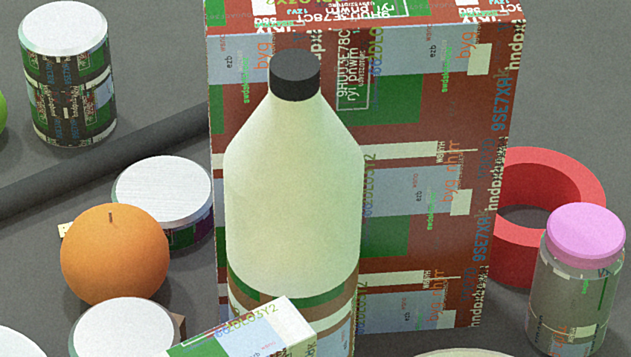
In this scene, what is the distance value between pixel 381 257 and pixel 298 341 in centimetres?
19.7

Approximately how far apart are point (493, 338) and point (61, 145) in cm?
41.3

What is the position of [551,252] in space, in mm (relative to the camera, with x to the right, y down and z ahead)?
(168, 53, 979)

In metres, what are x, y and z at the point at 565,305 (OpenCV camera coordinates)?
(0.181, 0.092, 0.995)

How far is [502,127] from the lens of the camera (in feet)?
3.021

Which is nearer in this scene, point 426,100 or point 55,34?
point 426,100

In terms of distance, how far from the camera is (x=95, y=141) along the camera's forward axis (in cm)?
120.2

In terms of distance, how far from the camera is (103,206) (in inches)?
41.35

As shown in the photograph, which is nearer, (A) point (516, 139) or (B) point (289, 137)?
(B) point (289, 137)

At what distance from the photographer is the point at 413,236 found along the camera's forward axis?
0.986 metres

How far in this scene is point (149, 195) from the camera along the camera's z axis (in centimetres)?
111.3

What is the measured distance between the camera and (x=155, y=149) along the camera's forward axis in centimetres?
118.5

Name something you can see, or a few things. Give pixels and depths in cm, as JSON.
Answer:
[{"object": "can", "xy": [68, 74], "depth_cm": 114.1}, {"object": "jar", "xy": [575, 280], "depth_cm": 97.5}]

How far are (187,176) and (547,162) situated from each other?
0.971ft

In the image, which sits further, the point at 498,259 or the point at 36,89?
the point at 36,89

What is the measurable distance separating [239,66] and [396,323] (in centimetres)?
28.4

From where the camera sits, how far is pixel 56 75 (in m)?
1.141

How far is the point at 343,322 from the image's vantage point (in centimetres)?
91.8
